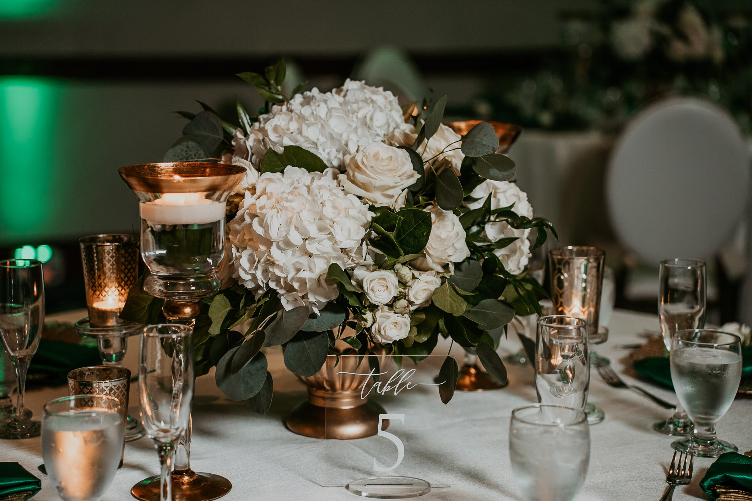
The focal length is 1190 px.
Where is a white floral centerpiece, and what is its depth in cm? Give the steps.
Pixel: (358, 234)
Edge pixels: (228, 230), (544, 239)
Size in pixels = √((544 − 228)² + (239 − 230)²) = 316 px
True size ≈ 32.0 cm
Depth = focal length × true size ÷ size in pixels = 1190 × 32.0 ÷ 316 = 120.5 cm
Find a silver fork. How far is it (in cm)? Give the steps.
Pixel: (621, 384)
Edge pixels: (595, 368), (674, 408)
Size in pixels = √((674 − 595)² + (408 − 368)²) = 89 px
True size ≈ 10.7 cm
Depth = focal length × true size ÷ size in pixels = 1190 × 10.7 ÷ 89 = 143.1 cm
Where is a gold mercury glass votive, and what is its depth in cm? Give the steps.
Pixel: (579, 286)
Edge pixels: (568, 246), (593, 343)
Size in pixels = √((593 − 568)² + (343 − 246)²) = 100 px
True size ≈ 11.6 cm
Depth = focal length × true size ÷ size in pixels = 1190 × 11.6 ÷ 100 = 138.0 cm
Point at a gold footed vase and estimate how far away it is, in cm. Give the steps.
Pixel: (338, 400)
Edge pixels: (310, 436), (382, 352)
Size in pixels = √((382 − 310)² + (436 − 352)²) = 111 px
True size ≈ 11.6 cm
Depth = focal length × true size ÷ size in pixels = 1190 × 11.6 ÷ 111 = 124.4 cm
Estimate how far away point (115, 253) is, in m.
1.286
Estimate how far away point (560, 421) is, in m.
1.015
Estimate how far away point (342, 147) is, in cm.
123.9
